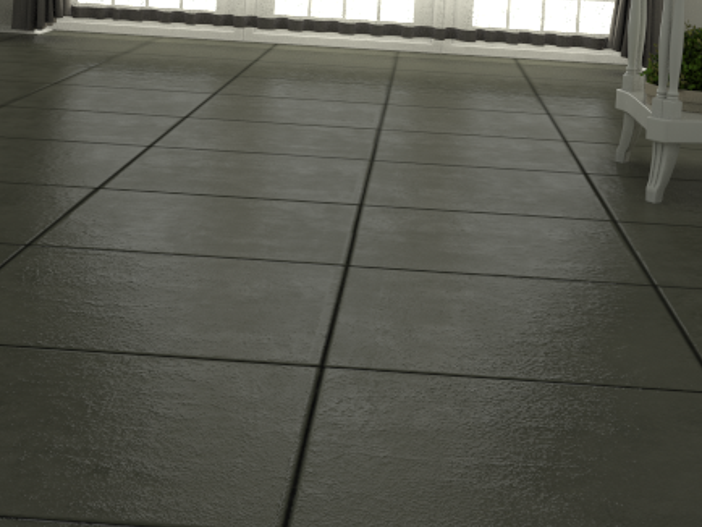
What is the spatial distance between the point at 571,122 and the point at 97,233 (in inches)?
94.5

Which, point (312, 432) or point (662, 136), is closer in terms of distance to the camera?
point (312, 432)

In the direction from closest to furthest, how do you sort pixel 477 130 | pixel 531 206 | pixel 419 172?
1. pixel 531 206
2. pixel 419 172
3. pixel 477 130

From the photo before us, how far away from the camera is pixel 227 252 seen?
2818 mm

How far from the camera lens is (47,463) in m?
1.77

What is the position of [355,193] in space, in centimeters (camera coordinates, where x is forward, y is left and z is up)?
(347, -1, 17)

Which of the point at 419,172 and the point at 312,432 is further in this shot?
the point at 419,172

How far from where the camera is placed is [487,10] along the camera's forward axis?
675 cm

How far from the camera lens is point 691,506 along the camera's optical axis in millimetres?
1739

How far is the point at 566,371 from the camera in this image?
2.21m

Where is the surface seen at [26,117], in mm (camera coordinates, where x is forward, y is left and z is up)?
(4348, 985, 442)

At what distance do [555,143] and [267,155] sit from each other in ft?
3.30

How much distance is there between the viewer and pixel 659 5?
6521 millimetres

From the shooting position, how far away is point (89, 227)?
2971mm

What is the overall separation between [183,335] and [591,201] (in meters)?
1.53

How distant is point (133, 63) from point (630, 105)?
8.50 feet

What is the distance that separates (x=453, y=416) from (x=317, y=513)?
0.38m

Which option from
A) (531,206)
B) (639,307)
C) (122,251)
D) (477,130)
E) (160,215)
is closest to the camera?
(639,307)

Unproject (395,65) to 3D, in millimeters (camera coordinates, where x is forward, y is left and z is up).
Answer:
(6432, -201, 890)

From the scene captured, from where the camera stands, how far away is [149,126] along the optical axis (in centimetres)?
429

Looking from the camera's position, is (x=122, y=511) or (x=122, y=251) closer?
(x=122, y=511)

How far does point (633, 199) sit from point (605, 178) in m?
0.28

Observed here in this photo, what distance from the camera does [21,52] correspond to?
240 inches
